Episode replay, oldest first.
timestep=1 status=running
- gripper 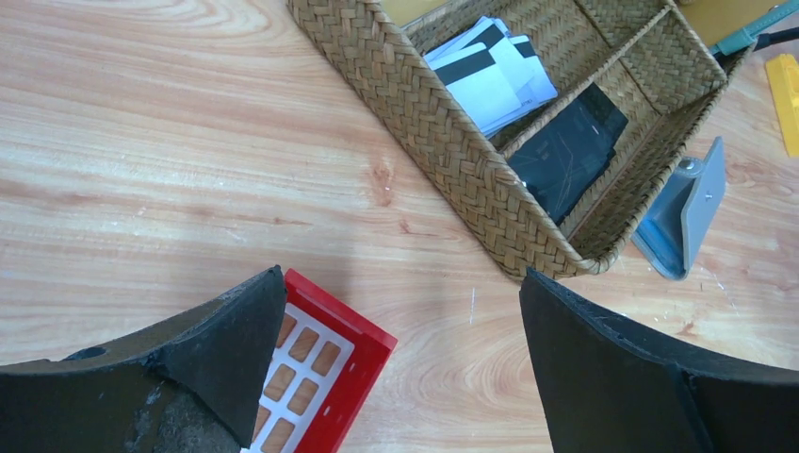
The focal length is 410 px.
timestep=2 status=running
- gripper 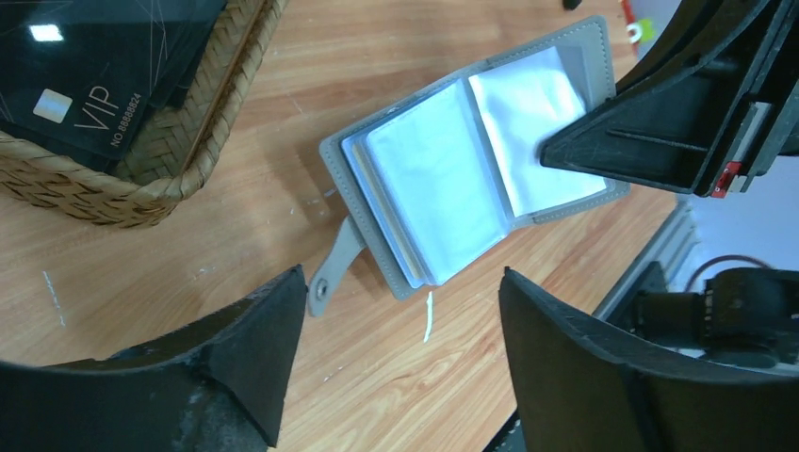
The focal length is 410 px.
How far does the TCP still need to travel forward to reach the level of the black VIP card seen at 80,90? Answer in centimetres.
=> 6.0
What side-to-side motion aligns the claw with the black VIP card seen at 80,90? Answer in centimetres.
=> left: 12.6
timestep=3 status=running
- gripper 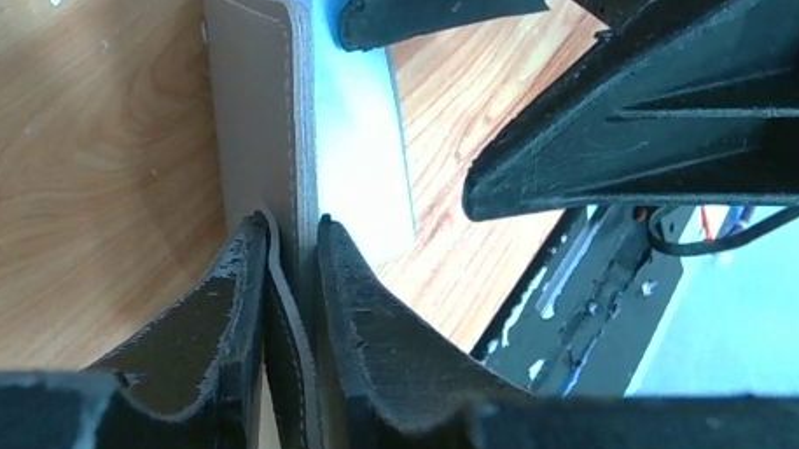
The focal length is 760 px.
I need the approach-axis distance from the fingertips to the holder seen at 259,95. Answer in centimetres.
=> 1.6
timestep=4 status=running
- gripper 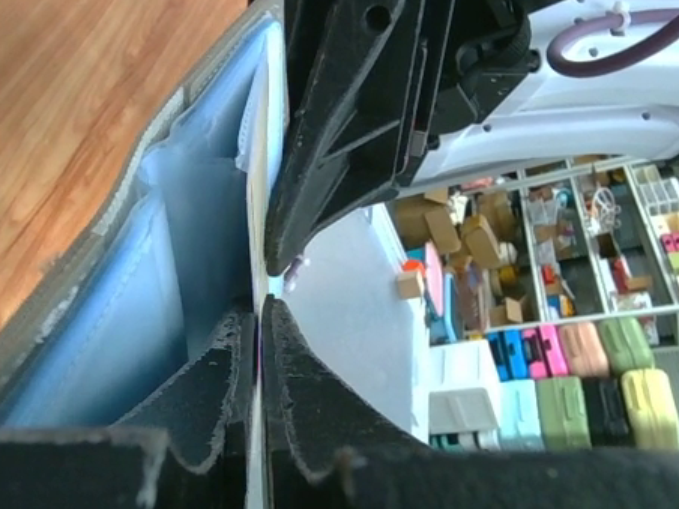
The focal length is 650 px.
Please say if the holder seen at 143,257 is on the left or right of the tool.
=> left
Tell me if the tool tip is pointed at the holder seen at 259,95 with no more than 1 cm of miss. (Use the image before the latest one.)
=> no
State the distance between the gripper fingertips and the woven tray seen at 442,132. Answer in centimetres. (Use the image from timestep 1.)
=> 11.0
